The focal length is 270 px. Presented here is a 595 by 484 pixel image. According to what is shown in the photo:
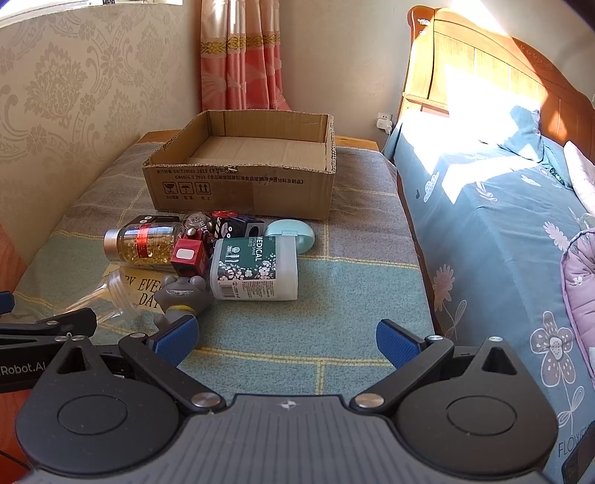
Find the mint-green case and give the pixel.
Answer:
(293,232)

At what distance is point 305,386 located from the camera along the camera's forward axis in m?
0.22

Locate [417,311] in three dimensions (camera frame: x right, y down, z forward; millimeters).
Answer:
(143, 61, 277)

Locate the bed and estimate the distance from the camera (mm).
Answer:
[501,223], 575 mm

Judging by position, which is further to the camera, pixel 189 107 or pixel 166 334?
pixel 189 107

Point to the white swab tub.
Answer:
(257,269)

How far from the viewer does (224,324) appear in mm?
260

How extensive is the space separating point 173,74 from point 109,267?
2.286 feet

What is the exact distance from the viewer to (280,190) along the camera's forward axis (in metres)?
0.33

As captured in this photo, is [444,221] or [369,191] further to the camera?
[444,221]

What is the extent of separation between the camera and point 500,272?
0.50 meters

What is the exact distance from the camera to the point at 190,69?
0.77 metres

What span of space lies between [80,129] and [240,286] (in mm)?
452

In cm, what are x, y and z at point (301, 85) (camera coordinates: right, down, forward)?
(7.3, -93.6, 132.3)

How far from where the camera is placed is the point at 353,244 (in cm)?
34.3

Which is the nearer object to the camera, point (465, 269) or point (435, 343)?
point (435, 343)

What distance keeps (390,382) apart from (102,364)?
81mm

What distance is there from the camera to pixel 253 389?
0.22m

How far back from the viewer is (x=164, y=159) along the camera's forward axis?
37.1cm

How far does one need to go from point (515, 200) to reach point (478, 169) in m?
0.18
